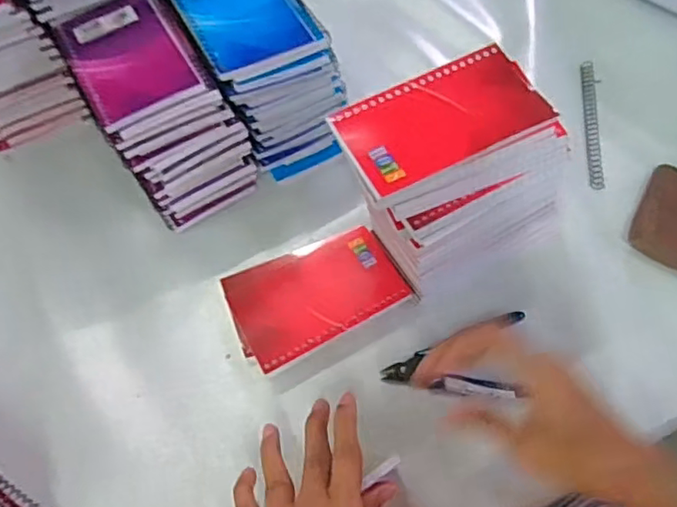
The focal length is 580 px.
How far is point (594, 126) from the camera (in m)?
0.55
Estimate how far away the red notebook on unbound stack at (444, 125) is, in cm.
38.2
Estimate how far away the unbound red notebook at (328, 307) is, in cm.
47.7
